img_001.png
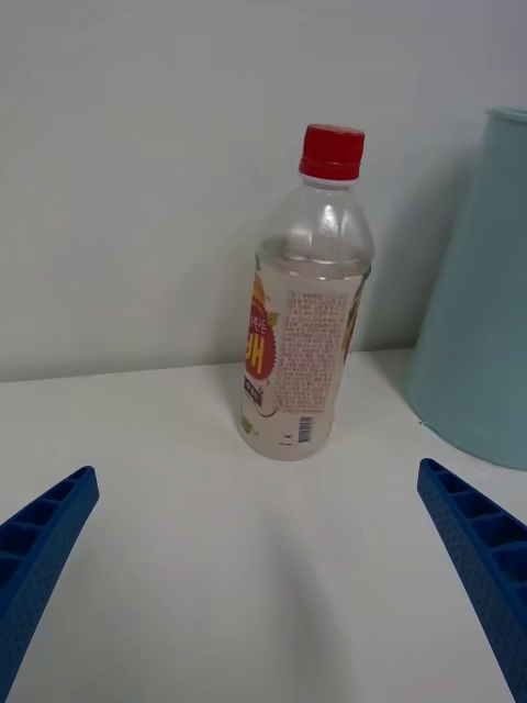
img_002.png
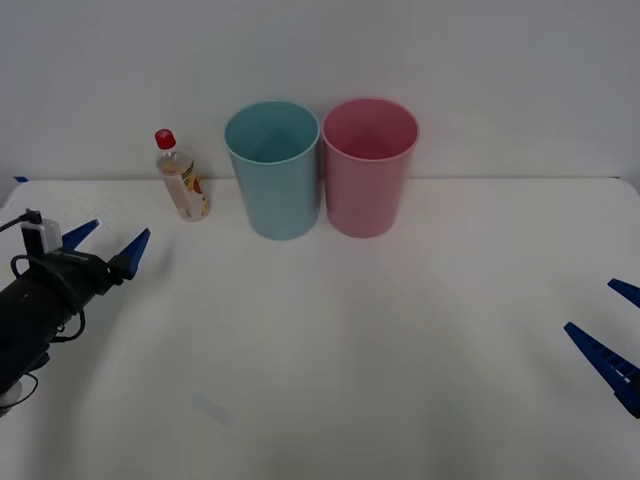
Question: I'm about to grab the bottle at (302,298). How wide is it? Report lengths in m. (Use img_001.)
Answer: 0.063 meters

